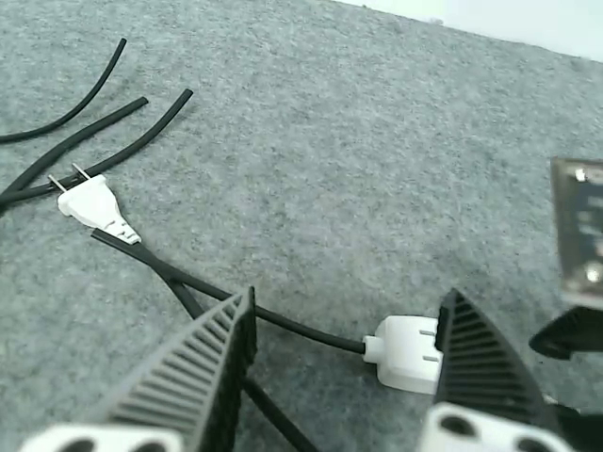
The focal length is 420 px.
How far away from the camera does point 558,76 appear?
33.0cm

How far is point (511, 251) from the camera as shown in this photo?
0.224 metres

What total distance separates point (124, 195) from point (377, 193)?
0.124 m

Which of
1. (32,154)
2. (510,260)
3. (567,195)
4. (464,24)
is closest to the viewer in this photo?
(567,195)

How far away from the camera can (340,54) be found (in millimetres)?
284

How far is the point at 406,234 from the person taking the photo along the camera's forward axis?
0.214 m

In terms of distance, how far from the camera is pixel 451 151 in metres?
0.255

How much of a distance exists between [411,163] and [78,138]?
0.563 feet

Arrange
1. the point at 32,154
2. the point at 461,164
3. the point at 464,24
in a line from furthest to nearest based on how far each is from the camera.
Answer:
the point at 464,24, the point at 461,164, the point at 32,154

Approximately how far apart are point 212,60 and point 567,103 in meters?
0.255

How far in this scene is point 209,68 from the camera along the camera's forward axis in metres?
0.246

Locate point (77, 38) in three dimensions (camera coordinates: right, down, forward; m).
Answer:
(-0.122, -0.104, 0.235)

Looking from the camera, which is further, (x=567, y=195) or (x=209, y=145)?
(x=209, y=145)

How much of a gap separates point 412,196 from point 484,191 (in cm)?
4.7

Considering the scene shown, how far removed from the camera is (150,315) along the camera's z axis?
164 mm

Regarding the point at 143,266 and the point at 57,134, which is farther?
the point at 57,134

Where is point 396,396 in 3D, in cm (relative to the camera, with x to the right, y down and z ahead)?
(3.9, 6.8, 17.0)

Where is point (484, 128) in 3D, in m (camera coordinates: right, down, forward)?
(0.119, -0.064, 0.274)

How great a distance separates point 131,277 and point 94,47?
14.2 cm

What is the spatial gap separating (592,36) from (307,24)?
249 millimetres

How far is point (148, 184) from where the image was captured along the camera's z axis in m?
0.196

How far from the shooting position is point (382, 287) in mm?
195

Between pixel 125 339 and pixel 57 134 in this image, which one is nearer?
pixel 125 339
